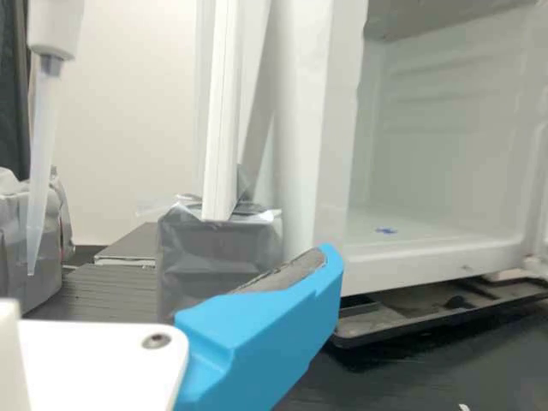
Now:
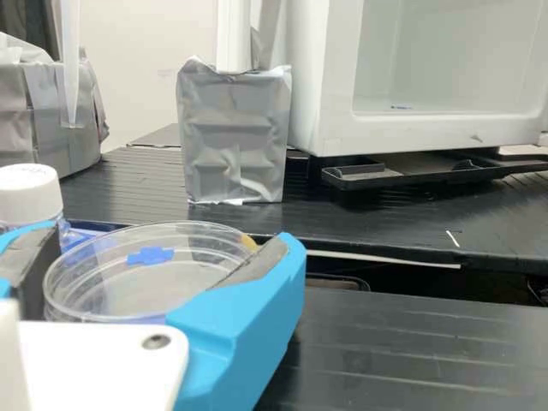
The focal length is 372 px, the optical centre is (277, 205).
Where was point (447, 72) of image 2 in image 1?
[425, 187]
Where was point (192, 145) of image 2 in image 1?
[169, 294]
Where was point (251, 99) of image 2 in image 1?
[238, 246]
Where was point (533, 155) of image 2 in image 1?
[524, 278]
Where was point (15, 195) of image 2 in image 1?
out of view
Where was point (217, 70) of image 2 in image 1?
[203, 218]
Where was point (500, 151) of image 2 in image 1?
[491, 278]
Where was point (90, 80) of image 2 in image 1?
[58, 203]
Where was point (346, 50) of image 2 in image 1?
[337, 194]
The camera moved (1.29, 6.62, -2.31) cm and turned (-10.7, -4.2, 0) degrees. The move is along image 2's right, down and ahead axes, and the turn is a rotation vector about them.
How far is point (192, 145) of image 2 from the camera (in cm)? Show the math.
Same point in image 1: (169, 294)
Lens distortion: small
With the camera's turn undone = (169, 294) rotated by (10.7, 4.2, 0) degrees = (200, 222)
Parallax in y = 222 - 145 = 77 px
Pixels from centre = 222 - 205 = 17 px
Depth = (focal length · move down - pixels from centre · move ahead) / parallax = (372 · 6.62 - 17 · (-2.31)) / 77 = (2462.64 - (-39.27)) / 77 = 2501.91 / 77 = 32.5 cm
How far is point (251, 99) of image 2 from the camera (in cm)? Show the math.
Same point in image 1: (238, 246)
Lens distortion: small
With the camera's turn undone = (238, 246) rotated by (10.7, 4.2, 0) degrees = (266, 176)
Parallax in y = 176 - 99 = 77 px
Pixels from centre = 176 - 205 = -29 px
Depth = (focal length · move down - pixels from centre · move ahead) / parallax = (372 · 6.62 - (-29) · (-2.31)) / 77 = (2462.64 - 66.99) / 77 = 2395.65 / 77 = 31.1 cm
